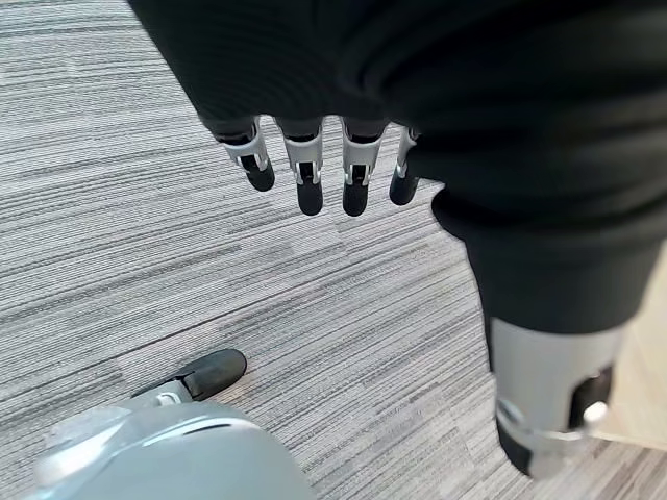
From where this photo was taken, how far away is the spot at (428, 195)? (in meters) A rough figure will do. around 0.83 m
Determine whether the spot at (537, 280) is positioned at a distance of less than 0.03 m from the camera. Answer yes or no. no
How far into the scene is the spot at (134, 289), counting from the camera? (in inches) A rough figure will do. around 20 in
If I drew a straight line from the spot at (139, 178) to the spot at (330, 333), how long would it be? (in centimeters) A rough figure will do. around 43 cm
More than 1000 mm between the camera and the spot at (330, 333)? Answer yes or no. no
